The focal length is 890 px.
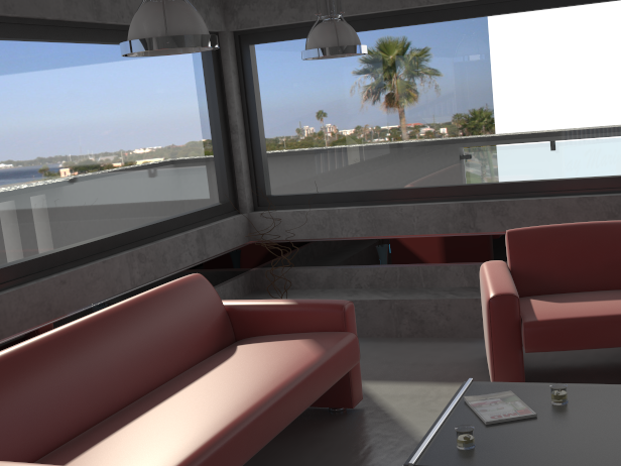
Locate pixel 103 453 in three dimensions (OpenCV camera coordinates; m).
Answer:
(-0.84, 0.89, 3.67)

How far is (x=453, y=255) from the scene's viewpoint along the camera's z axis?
6.92 m

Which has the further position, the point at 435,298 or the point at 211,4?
the point at 211,4

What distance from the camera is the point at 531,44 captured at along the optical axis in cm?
660

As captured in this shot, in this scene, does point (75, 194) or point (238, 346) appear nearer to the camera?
point (238, 346)

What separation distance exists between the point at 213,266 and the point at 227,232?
36 cm

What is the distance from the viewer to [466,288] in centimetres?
685

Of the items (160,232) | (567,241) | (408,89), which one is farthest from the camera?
(408,89)

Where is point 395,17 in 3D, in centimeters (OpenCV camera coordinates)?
(66, -166, 692)

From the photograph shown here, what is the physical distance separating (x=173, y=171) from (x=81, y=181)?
3.59ft

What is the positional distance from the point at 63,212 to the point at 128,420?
200 centimetres

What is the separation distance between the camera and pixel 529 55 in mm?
6618

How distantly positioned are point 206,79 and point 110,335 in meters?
3.35

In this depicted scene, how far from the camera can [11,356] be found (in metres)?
3.95

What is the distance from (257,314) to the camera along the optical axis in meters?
5.37

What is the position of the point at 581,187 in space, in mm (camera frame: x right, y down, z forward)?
(2024, -344, 6578)

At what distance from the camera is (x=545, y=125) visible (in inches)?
262

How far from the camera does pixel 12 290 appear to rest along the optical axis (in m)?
5.03

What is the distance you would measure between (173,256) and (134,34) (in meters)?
3.11

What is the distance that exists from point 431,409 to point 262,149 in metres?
3.17

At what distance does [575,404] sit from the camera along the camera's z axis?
3.83 metres

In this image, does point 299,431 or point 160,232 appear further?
point 160,232

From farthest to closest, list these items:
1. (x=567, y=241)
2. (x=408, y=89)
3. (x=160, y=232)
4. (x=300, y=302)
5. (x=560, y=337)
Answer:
(x=408, y=89)
(x=160, y=232)
(x=567, y=241)
(x=300, y=302)
(x=560, y=337)
